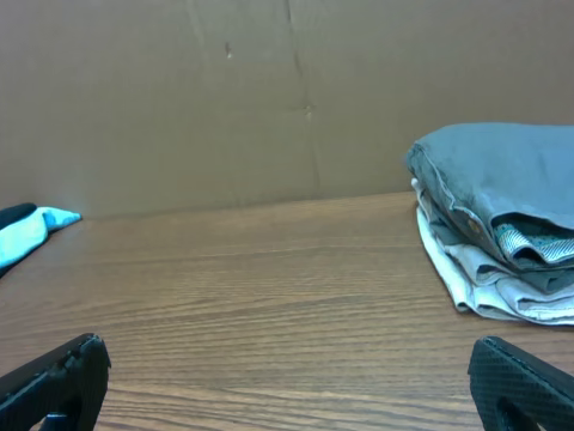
Give me the direct distance from the spot at pixel (1,79) to the spot at pixel (254,273). Measure in inches. Roughly is fine. Don't use digits.
Twenty-three inches
Which object, the spot at pixel (316,117) or the spot at pixel (132,376), has more distance to the camera?
The spot at pixel (316,117)
How far does the camera sit from the spot at pixel (254,273) in inches? Roughly is fine. Don't use digits.
Nineteen inches
For this image, determine the depth of the spot at pixel (1,79). Measure in inches. Roughly is fine. Don't use digits.
Twenty-six inches
